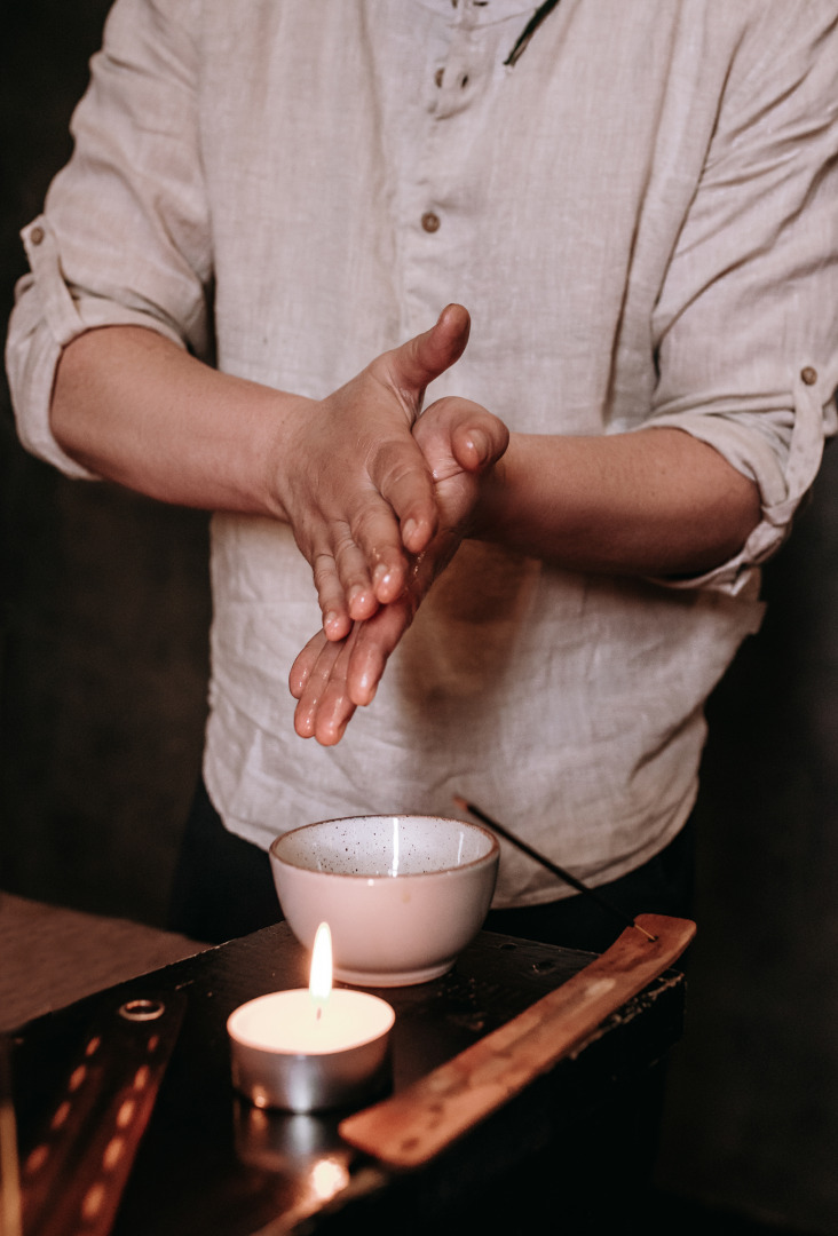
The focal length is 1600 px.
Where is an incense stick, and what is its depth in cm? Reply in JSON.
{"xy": [550, 865], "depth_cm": 73.0}
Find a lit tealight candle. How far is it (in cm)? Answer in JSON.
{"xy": [311, 1042], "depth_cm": 61.0}
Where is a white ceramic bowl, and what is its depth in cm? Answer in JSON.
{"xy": [387, 893], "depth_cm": 65.5}
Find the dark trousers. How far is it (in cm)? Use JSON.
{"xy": [250, 892], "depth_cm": 102.7}
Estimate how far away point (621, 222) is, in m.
0.957
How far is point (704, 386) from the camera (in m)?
0.978
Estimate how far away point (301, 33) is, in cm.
100.9
